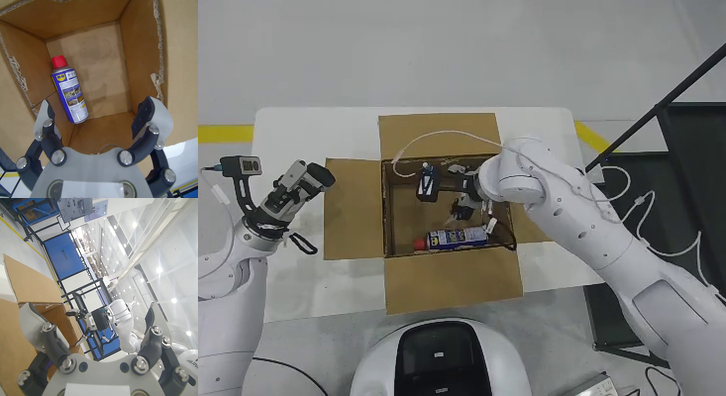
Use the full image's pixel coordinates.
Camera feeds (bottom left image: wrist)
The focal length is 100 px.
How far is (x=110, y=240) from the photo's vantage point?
551.3 centimetres

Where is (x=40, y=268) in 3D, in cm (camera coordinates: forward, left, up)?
(250.8, 148.6, 71.5)

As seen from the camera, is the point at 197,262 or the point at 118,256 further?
the point at 118,256

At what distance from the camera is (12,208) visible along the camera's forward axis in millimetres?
1793

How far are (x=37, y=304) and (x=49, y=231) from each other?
149.76 inches

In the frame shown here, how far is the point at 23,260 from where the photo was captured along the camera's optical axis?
6.125ft

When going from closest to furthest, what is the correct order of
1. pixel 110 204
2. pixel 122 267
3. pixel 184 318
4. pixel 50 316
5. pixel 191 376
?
1. pixel 191 376
2. pixel 50 316
3. pixel 110 204
4. pixel 184 318
5. pixel 122 267

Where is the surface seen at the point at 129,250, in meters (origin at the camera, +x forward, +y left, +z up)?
(5.283, -1.694, 2.587)

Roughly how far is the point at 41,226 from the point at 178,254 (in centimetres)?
504.6

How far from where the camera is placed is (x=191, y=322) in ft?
13.45

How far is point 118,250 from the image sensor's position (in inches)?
218.70

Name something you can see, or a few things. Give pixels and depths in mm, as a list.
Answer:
- high white ceiling (183, 275): 3802 mm

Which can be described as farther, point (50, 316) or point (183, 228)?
point (183, 228)

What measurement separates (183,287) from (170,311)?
1528 mm

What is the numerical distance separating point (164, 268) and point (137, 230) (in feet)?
7.35

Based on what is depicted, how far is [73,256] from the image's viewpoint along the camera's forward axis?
3.38 m

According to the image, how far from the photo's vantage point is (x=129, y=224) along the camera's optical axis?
4.53 meters

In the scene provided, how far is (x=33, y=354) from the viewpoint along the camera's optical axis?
18.0 centimetres
